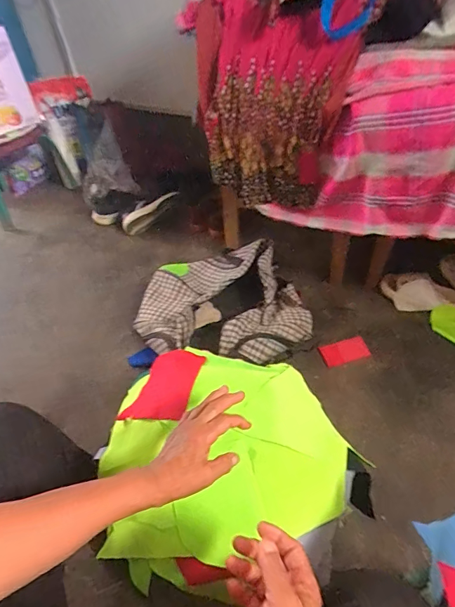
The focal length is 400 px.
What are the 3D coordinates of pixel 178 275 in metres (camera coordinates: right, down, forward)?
(-0.144, -0.084, 1.175)

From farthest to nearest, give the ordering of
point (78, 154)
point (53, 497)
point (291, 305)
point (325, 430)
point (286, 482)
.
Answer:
point (78, 154) → point (291, 305) → point (325, 430) → point (286, 482) → point (53, 497)

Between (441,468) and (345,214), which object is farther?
(345,214)

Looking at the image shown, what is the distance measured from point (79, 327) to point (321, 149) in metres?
0.817

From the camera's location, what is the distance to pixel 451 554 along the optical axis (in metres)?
0.389

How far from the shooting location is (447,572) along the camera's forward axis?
373 millimetres

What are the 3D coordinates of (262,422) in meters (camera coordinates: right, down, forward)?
(0.052, 0.174, 0.582)

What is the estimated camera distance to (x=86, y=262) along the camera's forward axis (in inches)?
52.24

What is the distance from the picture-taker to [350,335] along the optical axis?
3.703ft

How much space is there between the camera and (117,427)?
61.3 centimetres

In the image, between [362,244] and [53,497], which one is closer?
[53,497]

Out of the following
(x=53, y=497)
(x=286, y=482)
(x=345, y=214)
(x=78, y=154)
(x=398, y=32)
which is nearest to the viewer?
(x=53, y=497)

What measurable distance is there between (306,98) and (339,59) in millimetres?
93

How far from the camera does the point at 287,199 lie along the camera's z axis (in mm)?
1029

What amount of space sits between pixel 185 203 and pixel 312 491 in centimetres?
101.7

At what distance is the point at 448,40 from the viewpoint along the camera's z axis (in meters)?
0.767

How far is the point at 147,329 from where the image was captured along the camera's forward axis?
41.99 inches

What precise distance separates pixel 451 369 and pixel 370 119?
63.6 centimetres

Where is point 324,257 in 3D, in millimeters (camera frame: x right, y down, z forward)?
(295, -139, 1204)

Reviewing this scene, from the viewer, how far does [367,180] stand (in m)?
0.865

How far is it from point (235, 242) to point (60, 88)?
723 mm

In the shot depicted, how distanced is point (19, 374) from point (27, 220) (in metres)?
0.682

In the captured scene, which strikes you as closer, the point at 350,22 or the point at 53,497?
the point at 53,497
